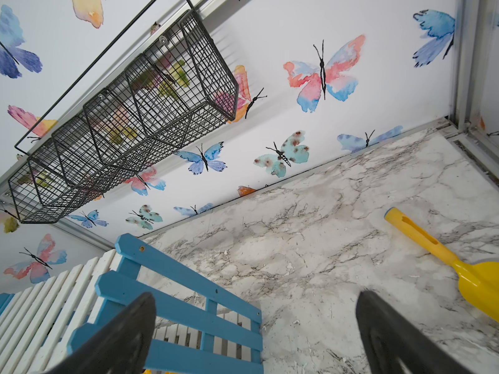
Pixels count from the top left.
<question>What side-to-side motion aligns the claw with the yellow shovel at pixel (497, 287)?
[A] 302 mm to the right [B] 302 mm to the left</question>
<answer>A</answer>
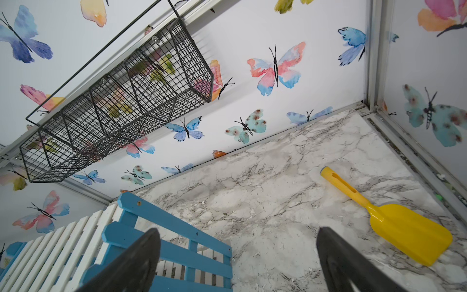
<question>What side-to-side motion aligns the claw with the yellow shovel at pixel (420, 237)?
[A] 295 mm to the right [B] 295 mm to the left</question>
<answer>A</answer>
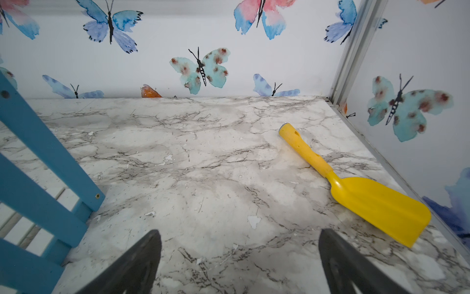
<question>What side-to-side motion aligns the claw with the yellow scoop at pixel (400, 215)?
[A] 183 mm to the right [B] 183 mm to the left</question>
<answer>A</answer>
